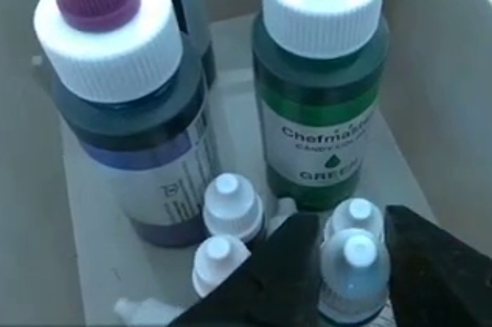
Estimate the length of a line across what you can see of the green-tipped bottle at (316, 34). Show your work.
Real size ≈ 3.3 cm
Endpoints: (253, 34), (387, 34)
Size in pixels = 387 − 253 = 134 px
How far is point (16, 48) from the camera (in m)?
0.182
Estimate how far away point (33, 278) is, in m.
0.135
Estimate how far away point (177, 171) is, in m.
0.132
